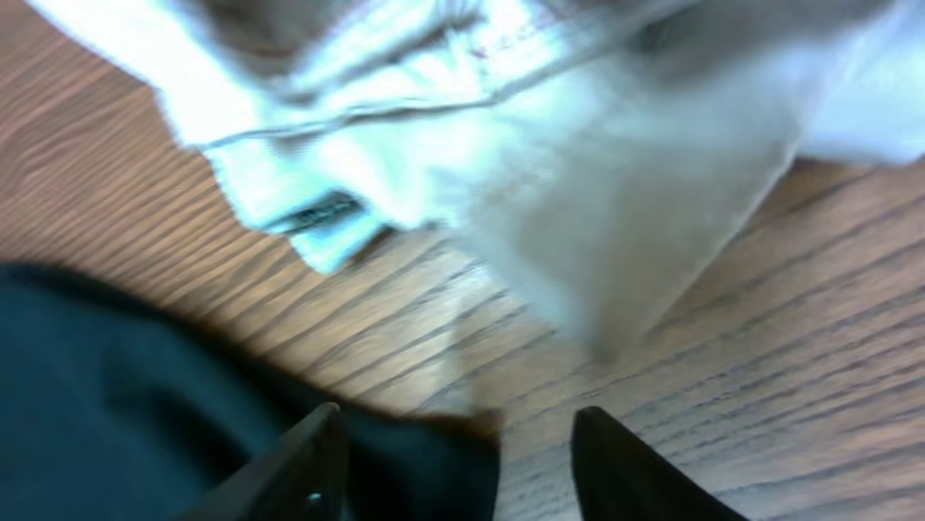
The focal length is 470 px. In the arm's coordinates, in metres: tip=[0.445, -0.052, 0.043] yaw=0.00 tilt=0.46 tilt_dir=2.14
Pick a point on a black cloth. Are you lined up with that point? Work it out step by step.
Black cloth: at (142, 410)
Where the gripper would land: (502, 365)
Error right in the picture ≈ -0.132 m
Error up in the picture ≈ -0.025 m
Picture right, in the arm's axes = (cos(yaw), sin(yaw)) = (cos(0.00), sin(0.00)) = (1.000, 0.000)
Picture up, in the arm's axes = (-sin(yaw), cos(yaw)) = (0.000, 1.000)
Move = error right × picture right + error up × picture up = -0.132 × (1.000, 0.000) + (-0.025) × (0.000, 1.000) = (-0.132, -0.025) m
New position = tip + move = (0.445, -0.052) + (-0.132, -0.025) = (0.313, -0.077) m
Distance to move = √((-0.132)² + (-0.025)²) = 0.134 m
Lined up (within 0.02 m)? 0.134 ≥ 0.02, so no
